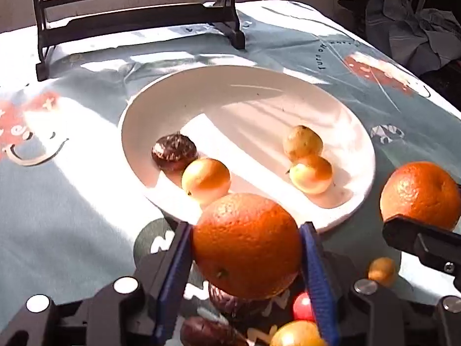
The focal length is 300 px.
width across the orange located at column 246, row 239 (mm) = 40
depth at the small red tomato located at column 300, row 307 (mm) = 182
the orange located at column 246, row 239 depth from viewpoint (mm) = 100
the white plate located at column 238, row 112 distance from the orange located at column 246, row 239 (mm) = 270
